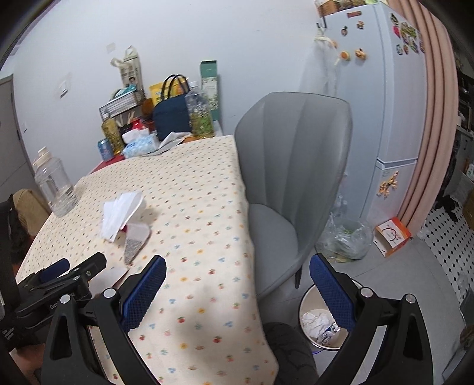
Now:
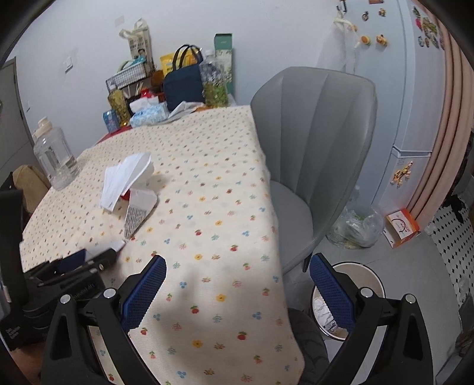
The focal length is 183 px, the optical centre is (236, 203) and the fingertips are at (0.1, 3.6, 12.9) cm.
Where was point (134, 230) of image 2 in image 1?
[131, 258]
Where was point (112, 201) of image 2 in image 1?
[112, 233]
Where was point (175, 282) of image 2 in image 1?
[166, 299]
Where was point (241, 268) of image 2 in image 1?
[217, 288]
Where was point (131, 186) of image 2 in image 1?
[127, 221]
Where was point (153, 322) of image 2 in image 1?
[149, 330]
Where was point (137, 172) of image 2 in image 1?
[132, 209]
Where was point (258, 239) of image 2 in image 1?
[231, 264]
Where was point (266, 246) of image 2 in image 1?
[238, 269]
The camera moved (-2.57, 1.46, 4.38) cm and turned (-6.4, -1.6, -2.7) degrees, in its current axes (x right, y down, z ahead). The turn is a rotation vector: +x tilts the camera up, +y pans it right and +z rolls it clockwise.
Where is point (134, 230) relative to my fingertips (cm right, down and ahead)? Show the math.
Same point in image 1: (131, 258)
Lens distortion: too large to triangulate
Depth ≈ 20.6 cm
Right of the camera ≈ -13.2 cm
Down from the camera ≈ 3.5 cm
From the fingertips = (right, down, depth) − fingertips = (-13.2, 3.5, 20.6) − (0.1, 3.6, 12.9) = (-13.3, -0.1, 7.7) cm
If I closed now, would that point be between the fingertips? no
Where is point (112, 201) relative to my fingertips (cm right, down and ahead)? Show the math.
Same point in image 1: (112, 233)
Lens distortion: too large to triangulate
Depth ≈ 19.4 cm
Right of the camera ≈ -16.0 cm
Down from the camera ≈ -0.3 cm
From the fingertips = (right, down, depth) − fingertips = (-16.0, -0.3, 19.4) − (0.1, 3.6, 12.9) = (-16.1, -3.9, 6.5) cm
If I closed now, would that point be between the fingertips? no
